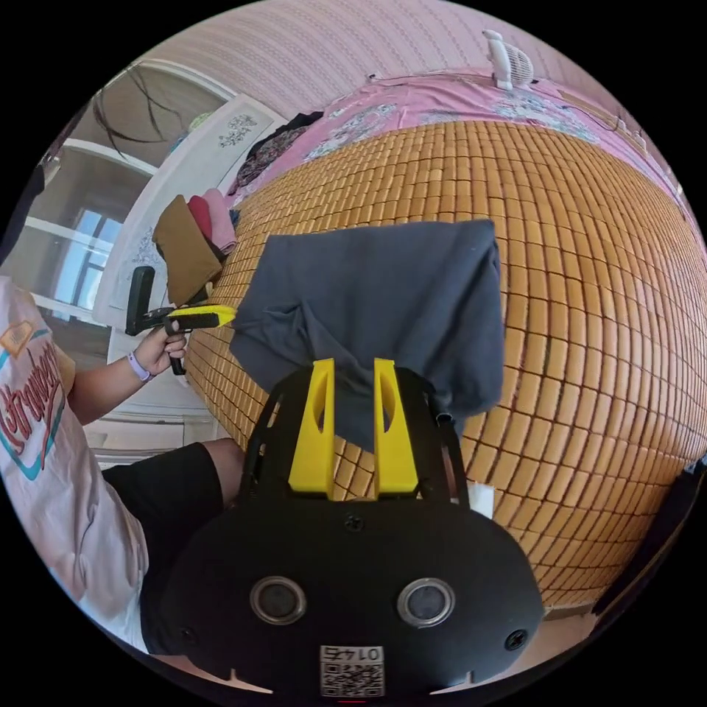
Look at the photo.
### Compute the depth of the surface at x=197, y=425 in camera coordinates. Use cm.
~168.6 cm

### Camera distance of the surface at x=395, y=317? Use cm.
~21.4 cm

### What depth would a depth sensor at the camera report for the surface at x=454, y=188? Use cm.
~20.8 cm

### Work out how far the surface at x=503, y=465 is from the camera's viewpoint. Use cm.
~14.4 cm

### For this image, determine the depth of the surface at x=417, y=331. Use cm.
~19.4 cm

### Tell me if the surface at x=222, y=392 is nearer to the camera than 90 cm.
yes

